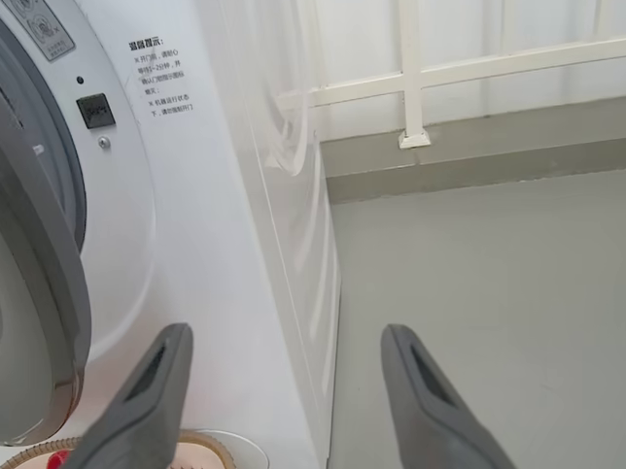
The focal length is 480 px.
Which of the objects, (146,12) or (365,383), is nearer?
(146,12)

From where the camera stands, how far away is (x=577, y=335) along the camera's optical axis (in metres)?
0.679

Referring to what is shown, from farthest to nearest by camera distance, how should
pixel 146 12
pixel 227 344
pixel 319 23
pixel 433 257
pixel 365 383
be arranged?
pixel 319 23 > pixel 433 257 > pixel 365 383 > pixel 227 344 > pixel 146 12

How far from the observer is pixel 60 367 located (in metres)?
0.279

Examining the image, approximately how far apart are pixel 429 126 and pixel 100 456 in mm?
1279

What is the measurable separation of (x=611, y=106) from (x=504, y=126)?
23.8 centimetres

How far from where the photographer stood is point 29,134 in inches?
13.43

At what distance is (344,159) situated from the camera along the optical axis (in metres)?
1.167

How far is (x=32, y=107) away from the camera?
33.4 centimetres

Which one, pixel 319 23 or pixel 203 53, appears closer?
pixel 203 53

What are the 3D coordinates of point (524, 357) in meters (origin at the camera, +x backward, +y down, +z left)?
(-0.662, 0.168, -0.284)

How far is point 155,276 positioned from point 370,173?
779 millimetres

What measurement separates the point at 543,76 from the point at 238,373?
1088 millimetres

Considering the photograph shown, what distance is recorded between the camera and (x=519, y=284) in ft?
2.611

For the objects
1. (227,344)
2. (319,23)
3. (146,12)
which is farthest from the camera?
(319,23)

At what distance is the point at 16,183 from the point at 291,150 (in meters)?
0.323

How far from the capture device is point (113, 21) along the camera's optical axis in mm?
286

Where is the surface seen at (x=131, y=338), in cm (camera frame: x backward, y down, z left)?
(-42.2, 9.6, 16.8)

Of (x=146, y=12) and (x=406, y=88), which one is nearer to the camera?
(x=146, y=12)

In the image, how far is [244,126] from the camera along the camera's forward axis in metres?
0.355

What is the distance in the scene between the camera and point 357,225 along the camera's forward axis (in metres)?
1.056

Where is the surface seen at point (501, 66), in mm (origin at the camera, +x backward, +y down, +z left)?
(-1102, -369, -409)

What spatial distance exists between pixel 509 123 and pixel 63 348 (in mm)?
1149
